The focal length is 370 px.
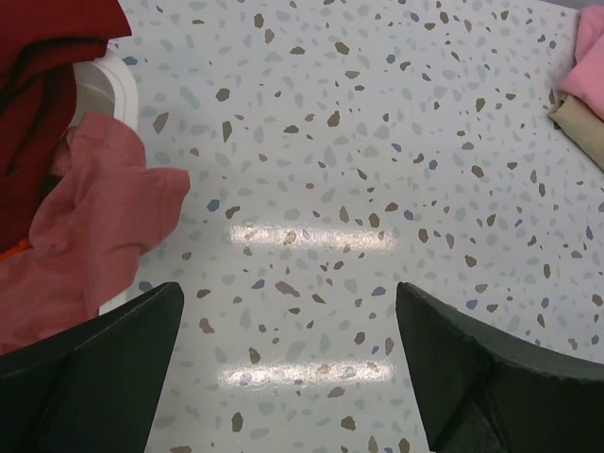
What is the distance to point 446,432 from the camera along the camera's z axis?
97 millimetres

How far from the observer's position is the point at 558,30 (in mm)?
589

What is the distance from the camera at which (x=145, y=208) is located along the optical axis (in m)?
0.261

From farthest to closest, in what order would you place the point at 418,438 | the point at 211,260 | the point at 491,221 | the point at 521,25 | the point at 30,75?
the point at 521,25 > the point at 491,221 > the point at 418,438 > the point at 211,260 > the point at 30,75

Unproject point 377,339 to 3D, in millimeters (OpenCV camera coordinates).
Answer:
(85, 133, 446)

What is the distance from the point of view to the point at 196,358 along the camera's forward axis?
39.3 cm

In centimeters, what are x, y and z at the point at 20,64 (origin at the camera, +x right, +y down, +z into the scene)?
(-19.4, -11.1, 24.5)

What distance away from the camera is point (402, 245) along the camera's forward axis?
0.471 m

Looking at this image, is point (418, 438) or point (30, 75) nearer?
point (30, 75)

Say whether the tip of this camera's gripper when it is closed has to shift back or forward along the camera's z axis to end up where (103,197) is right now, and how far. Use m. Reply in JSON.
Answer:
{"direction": "forward", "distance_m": 0.099}

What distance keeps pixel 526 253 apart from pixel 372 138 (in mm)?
275

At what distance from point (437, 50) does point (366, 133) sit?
178 mm

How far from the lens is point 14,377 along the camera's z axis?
0.206 feet

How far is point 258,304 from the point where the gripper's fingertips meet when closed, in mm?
280

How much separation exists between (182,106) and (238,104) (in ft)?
0.211

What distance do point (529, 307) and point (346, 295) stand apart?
0.271 metres

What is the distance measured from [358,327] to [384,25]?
410 mm

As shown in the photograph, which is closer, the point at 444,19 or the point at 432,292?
the point at 432,292

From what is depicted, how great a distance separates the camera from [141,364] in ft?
0.363

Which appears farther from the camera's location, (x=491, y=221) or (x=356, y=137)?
(x=491, y=221)

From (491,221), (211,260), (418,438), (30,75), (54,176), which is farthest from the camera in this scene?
(491,221)

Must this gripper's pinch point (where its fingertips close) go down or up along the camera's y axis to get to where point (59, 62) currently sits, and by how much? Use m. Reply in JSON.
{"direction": "up", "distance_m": 0.139}

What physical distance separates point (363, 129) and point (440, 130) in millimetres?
115

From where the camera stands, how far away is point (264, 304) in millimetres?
419

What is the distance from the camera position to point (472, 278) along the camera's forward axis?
0.490 m

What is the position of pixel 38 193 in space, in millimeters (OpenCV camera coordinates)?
(-217, -29, 293)

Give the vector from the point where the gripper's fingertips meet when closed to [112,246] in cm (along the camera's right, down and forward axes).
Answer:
(-12.3, -1.3, 9.7)
